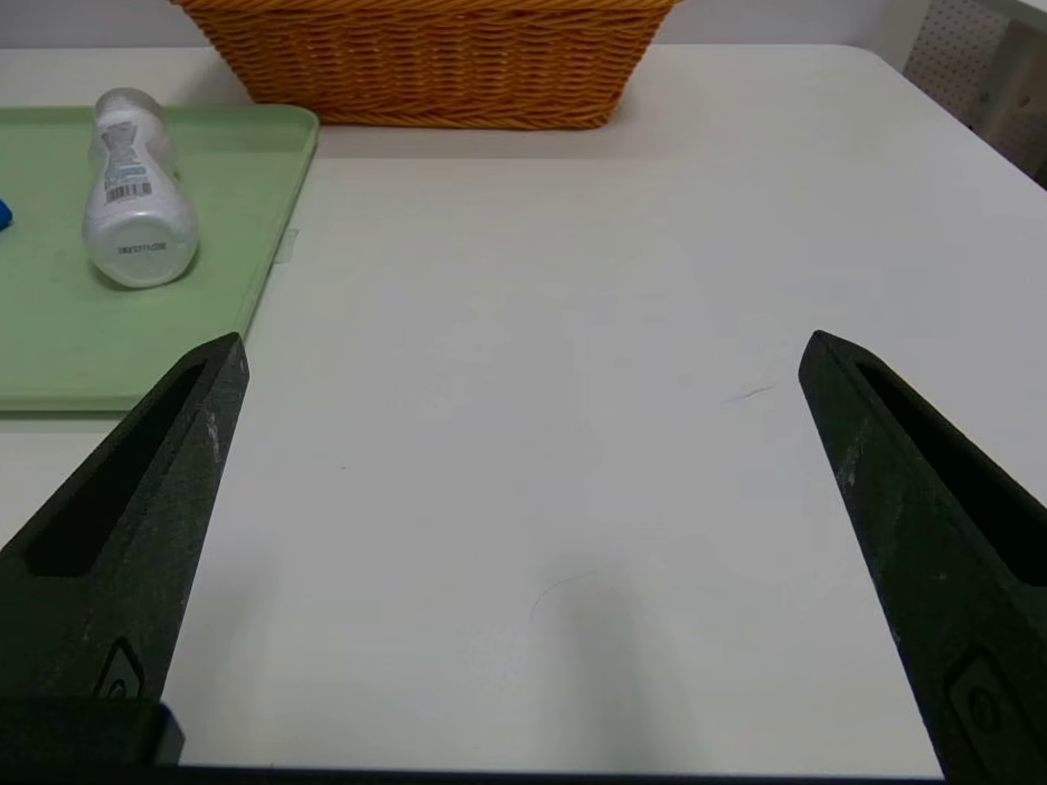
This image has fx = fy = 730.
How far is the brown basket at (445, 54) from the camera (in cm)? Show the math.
Actual span ≈ 24.2 cm
Edges: (220, 54), (642, 54)
Span in the image = 642 - 220 = 422 px
Depth = focal length · actual span / span in the image = 730 · 24.2 / 422 = 41.9 cm
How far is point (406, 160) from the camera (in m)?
0.419
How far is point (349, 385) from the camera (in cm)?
27.5
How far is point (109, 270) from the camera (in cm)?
30.9
